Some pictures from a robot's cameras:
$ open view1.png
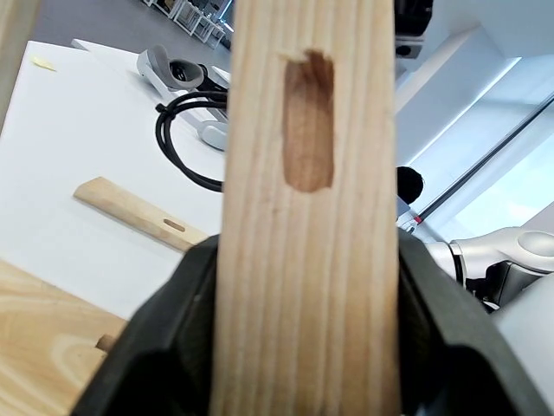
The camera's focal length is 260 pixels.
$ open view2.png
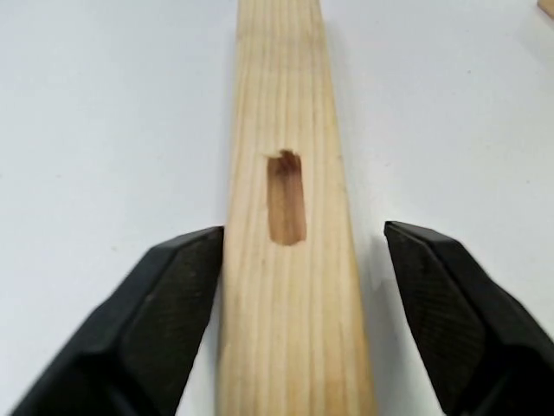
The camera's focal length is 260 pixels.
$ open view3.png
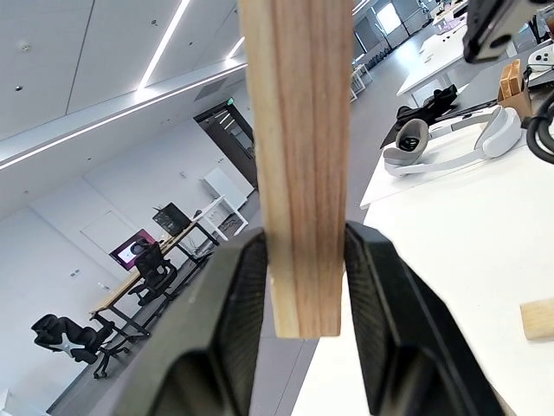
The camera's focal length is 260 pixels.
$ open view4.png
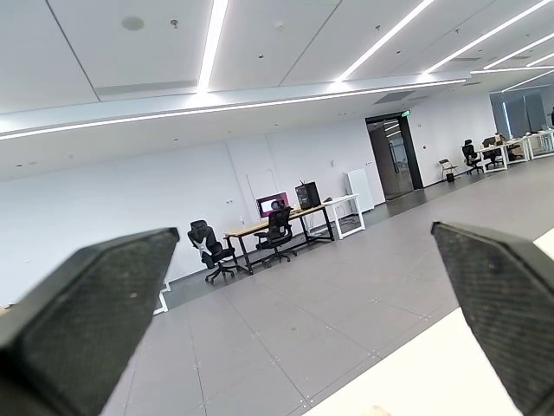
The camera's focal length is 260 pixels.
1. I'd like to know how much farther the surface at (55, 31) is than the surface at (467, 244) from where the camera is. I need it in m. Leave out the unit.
1.813
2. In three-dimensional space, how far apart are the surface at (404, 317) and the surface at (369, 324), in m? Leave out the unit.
0.231
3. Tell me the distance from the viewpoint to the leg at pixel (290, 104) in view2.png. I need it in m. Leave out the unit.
0.104
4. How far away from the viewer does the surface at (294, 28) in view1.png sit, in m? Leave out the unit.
0.069
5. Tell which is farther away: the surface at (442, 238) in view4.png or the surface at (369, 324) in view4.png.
surface at (369, 324) in view4.png
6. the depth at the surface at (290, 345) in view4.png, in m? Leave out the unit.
1.754
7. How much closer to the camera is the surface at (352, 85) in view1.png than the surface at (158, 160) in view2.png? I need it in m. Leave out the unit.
0.053
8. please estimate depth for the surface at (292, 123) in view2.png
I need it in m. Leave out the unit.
0.100
